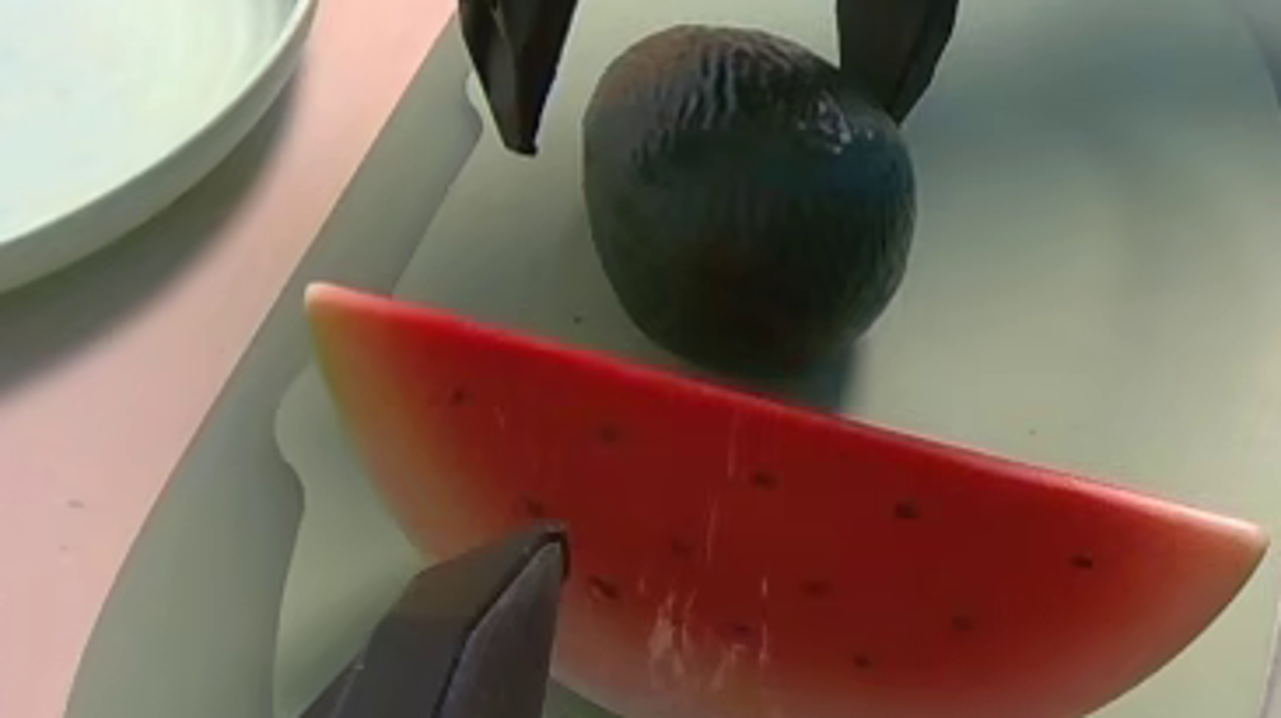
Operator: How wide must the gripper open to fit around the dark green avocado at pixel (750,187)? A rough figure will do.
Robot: Approximately 6cm.
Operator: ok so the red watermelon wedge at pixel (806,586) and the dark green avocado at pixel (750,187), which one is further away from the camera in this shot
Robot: The dark green avocado is further.
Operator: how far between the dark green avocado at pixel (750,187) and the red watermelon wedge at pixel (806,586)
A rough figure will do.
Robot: Best guess: 9cm.
